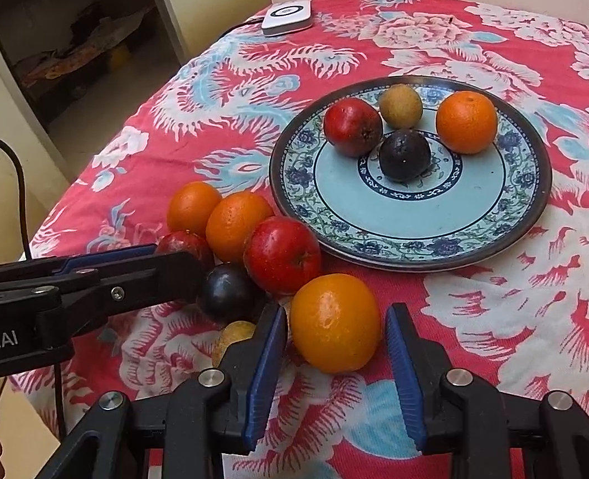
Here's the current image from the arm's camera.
The straight-line distance between the blue-patterned plate at pixel x=505, y=207 and the red apple at pixel x=353, y=126 is 86 mm.
Measured from the camera, the farther of the spot at pixel x=82, y=259 and the red apple at pixel x=353, y=126 is the red apple at pixel x=353, y=126.
In this image, the depth of the red flowered cloth at pixel x=588, y=296 is roughly 105 mm.
Comparing how far the orange at pixel x=336, y=330 and the blue-patterned plate at pixel x=505, y=207 are from the camera, the nearer is the orange.
The distance from the camera to the spot at pixel x=181, y=157 is 236 mm.
The dark plum at pixel x=404, y=156 and the spot at pixel x=548, y=366 differ in depth, and the closer of them is the spot at pixel x=548, y=366.
The distance from the camera to the tan fruit at pixel x=400, y=106 is 176 mm.
